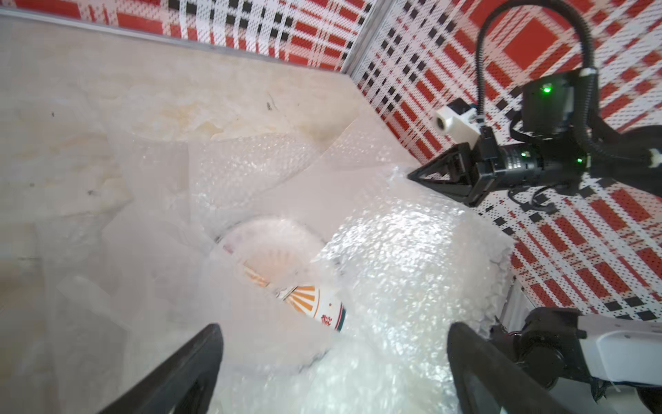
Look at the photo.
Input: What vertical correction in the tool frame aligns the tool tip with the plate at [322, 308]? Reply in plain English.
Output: Go 16.3 cm down.
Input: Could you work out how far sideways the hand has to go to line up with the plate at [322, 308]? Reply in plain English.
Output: Maybe 1.4 cm to the left.
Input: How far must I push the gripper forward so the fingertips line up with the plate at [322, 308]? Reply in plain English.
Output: Approx. 15.2 cm.
